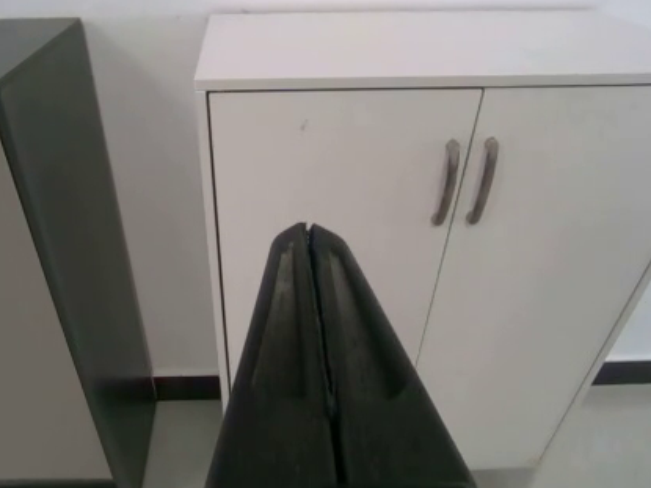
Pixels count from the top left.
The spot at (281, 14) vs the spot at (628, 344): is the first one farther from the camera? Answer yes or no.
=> No
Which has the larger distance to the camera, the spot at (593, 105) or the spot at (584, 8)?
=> The spot at (584, 8)
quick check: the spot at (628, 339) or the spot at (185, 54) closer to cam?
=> The spot at (185, 54)
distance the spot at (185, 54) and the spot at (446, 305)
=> 45.4 cm
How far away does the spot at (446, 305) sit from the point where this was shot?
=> 62.0 cm
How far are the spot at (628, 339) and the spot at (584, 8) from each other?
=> 71.2 cm
